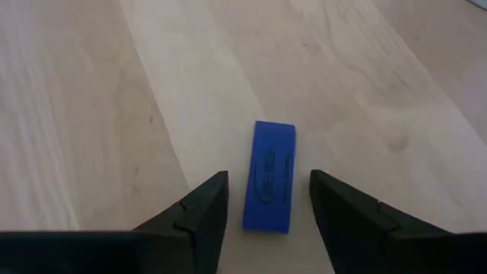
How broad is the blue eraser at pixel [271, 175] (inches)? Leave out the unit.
0.7
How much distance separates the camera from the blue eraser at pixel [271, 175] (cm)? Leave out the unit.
10.5
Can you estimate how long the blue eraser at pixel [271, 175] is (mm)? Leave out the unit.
46
